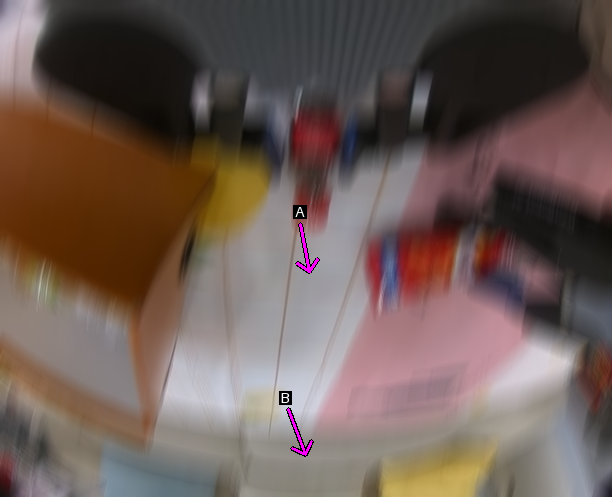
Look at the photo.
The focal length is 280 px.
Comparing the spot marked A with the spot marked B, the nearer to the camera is the spot marked A.
